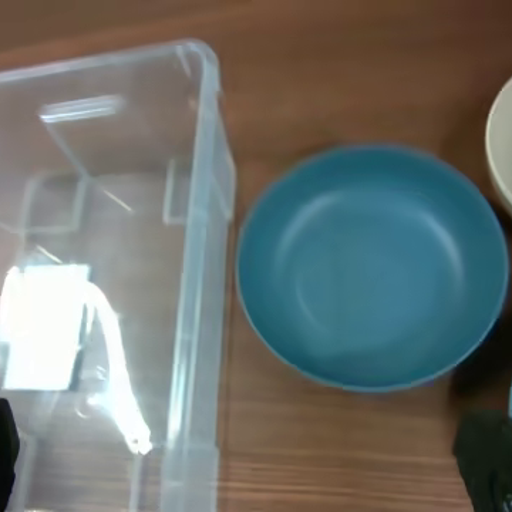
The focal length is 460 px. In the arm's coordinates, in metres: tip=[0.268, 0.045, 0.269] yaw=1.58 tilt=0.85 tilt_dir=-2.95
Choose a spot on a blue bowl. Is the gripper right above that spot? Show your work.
Blue bowl: pixel (373, 256)
Where the gripper would land: (325, 444)
Offset right in the picture ≈ 0.049 m
Offset up in the picture ≈ 0.149 m
Picture right, in the arm's axes = (cos(yaw), sin(yaw)) = (cos(1.58), sin(1.58)) = (-0.009, 1.000)
Picture up, in the arm's axes = (-sin(yaw), cos(yaw)) = (-1.000, -0.009)
Move = offset right × picture right + offset up × picture up = 0.049 × (-0.009, 1.000) + 0.149 × (-1.000, -0.009) = (-0.149, 0.048) m
New position = tip + move = (0.268, 0.045) + (-0.149, 0.048) = (0.119, 0.093) m
Length of the move = √((-0.149)² + 0.048²) = 0.157 m
Lined up (within 0.02 m)? 0.157 ≥ 0.02, so no
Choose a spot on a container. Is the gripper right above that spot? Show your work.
Container: pixel (60, 204)
Where the gripper would land: (325, 444)
Offset right in the picture ≈ -0.263 m
Offset up in the picture ≈ 0.235 m
Picture right, in the arm's axes = (cos(yaw), sin(yaw)) = (cos(1.58), sin(1.58)) = (-0.009, 1.000)
Picture up, in the arm's axes = (-sin(yaw), cos(yaw)) = (-1.000, -0.009)
Move = offset right × picture right + offset up × picture up = -0.263 × (-0.009, 1.000) + 0.235 × (-1.000, -0.009) = (-0.233, -0.265) m
New position = tip + move = (0.268, 0.045) + (-0.233, -0.265) = (0.035, -0.220) m
Length of the move = √((-0.233)² + (-0.265)²) = 0.353 m
Lined up (within 0.02 m)? 0.353 ≥ 0.02, so no
